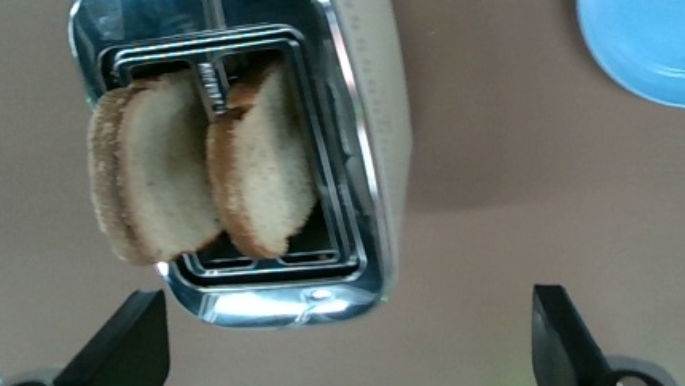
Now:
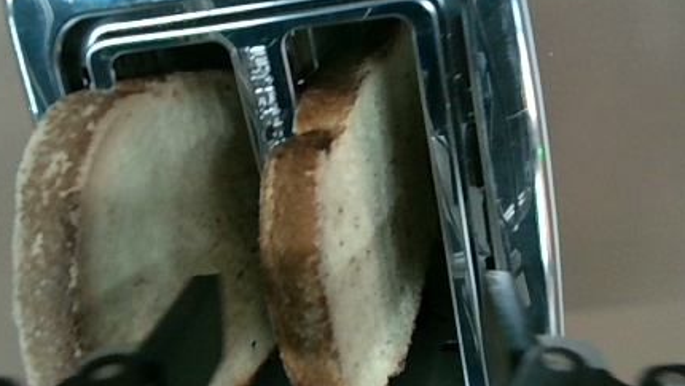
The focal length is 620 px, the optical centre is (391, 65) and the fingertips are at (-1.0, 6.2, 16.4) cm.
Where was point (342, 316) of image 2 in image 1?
[253, 200]
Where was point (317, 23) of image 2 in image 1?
[236, 51]
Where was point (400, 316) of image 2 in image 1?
[299, 205]
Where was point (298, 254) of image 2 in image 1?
[224, 170]
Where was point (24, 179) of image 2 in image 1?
[92, 135]
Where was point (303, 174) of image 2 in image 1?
[226, 132]
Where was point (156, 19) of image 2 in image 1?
[151, 47]
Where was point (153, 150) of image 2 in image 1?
[154, 118]
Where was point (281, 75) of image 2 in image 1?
[220, 77]
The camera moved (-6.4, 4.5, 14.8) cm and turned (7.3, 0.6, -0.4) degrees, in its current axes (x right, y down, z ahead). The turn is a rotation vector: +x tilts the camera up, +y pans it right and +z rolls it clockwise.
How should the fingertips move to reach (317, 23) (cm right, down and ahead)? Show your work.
In image 1: (236, 51)
Lens distortion: small
Without the rotation = (236, 51) rotated by (-7.3, -0.6, 0.4) degrees = (228, 129)
Parallax in y = 129 − 23 = 106 px
Pixels from centre = 129 − 65 = 64 px
Depth = (focal length × move down − pixels from centre × move ahead) / parallax = (620 × 4.5 − 64 × 14.8) / 106 = (2790 − 947.2) / 106 = 1842.8 / 106 = 17.4 cm
Right of the camera = (x − centre x) × depth / focal length = (317 − 391) × 17.4 / 620 = -2.1 cm
Down from the camera = (y − centre y) × depth / focal length = (23 − 65) × 17.4 / 620 = -1.2 cm
Offset = (right, down, depth) − fingertips = (-2.1, -1.2, 17.4) − (-1.0, 6.2, 16.4) = (-1.1, -7.4, 1.0) cm
Between the fingers? no
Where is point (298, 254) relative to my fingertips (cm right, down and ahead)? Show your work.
In image 1: (224, 170)
Lens distortion: small
Without the rotation = (224, 170) rotated by (-7.3, -0.6, 0.4) degrees = (211, 253)
Parallax in x = 211 − 298 = -87 px
Pixels from centre = 211 − 391 = -180 px
Depth = (focal length × move right − pixels from centre × move ahead) / parallax = (620 × (-6.4) − (-180) × 14.8) / (-87) = (-3968 − (-2664)) / (-87) = -1304 / (-87) = 15.0 cm
Right of the camera = (x − centre x) × depth / focal length = (298 − 391) × 15.0 / 620 = -2.2 cm
Down from the camera = (y − centre y) × depth / focal length = (254 − 65) × 15.0 / 620 = 4.6 cm
Offset = (right, down, depth) − fingertips = (-2.2, 4.6, 15.0) − (-1.0, 6.2, 16.4) = (-1.2, -1.6, -1.4) cm
Between the fingers? maybe
